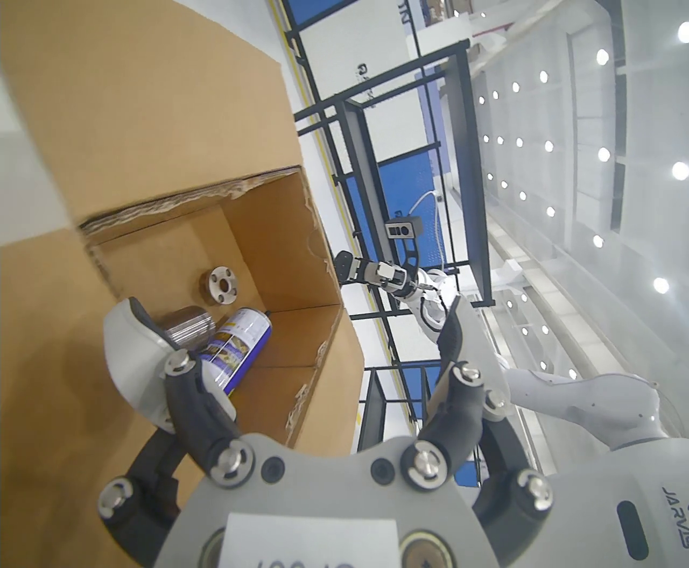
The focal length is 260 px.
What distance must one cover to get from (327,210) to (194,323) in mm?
2718

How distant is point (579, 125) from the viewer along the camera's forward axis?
3.86 metres

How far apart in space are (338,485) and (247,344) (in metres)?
0.30

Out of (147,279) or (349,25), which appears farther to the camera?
(349,25)

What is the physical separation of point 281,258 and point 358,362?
22.0cm

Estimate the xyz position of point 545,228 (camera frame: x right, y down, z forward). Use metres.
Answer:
(4.715, -1.315, 5.420)

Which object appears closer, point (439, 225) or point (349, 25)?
point (349, 25)

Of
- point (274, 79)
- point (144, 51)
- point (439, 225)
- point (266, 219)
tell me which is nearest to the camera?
point (144, 51)

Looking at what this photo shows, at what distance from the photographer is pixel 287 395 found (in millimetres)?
294

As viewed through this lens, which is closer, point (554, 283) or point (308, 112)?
point (308, 112)

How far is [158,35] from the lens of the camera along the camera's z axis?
0.14 meters

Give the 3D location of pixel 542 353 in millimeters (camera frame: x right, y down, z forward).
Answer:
(4349, 1305, 5052)

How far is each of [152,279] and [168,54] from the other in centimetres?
22.5

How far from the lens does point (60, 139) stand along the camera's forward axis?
99mm

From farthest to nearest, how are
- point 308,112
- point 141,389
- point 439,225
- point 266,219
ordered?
1. point 439,225
2. point 308,112
3. point 266,219
4. point 141,389

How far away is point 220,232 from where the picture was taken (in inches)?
16.09

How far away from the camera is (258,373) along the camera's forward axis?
34.4 cm

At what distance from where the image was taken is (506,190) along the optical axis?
6.06 m

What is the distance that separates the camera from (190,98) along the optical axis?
0.17 m

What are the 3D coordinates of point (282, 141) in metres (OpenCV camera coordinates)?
(-0.055, -0.176, 0.303)

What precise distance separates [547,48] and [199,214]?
21.273ft

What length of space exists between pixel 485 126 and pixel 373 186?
6.29 m

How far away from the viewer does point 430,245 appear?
10.366 feet
